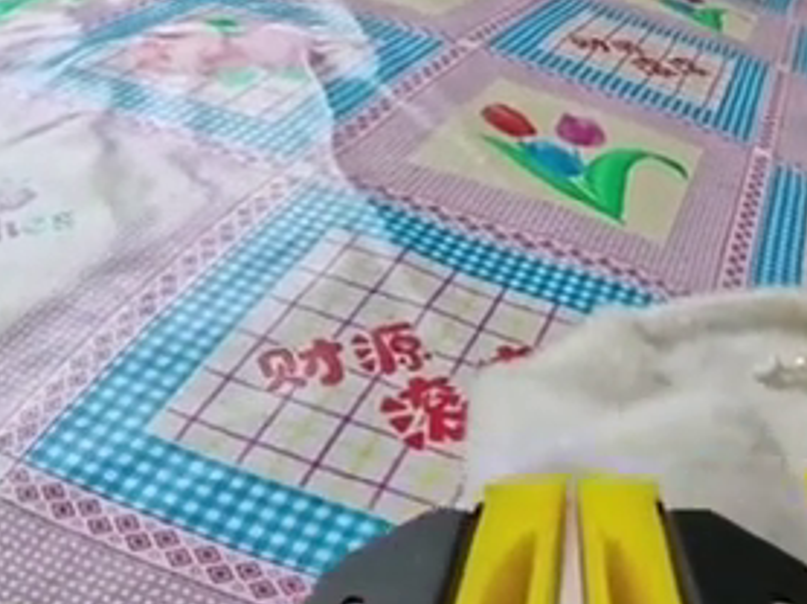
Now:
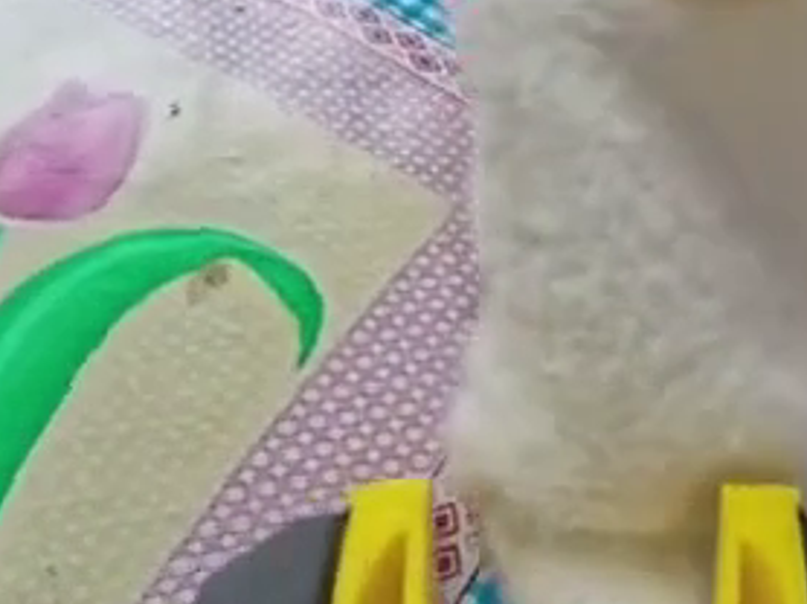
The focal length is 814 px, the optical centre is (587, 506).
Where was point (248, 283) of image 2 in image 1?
out of view
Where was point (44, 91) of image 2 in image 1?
out of view
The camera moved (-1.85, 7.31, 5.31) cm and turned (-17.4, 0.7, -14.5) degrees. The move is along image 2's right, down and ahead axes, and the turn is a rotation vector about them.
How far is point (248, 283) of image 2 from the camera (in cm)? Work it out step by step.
Match in image 1: out of view, so can't triangulate
Depth by eye ≈ 17.3 cm
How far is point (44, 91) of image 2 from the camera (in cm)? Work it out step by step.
Match in image 1: out of view, so can't triangulate
Depth by eye ≈ 16.4 cm
